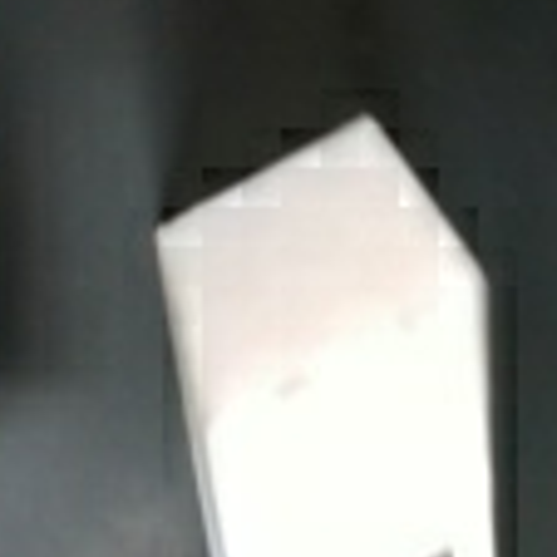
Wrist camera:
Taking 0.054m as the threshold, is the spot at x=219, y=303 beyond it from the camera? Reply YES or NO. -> YES
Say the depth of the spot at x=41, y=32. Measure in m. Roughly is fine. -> About 0.10m
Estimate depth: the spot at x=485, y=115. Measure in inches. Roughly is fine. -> About 5in
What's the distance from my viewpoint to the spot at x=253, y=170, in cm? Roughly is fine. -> About 11cm
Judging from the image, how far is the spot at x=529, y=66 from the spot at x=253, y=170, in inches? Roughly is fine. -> About 2in
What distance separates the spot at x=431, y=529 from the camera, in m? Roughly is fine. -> About 0.09m
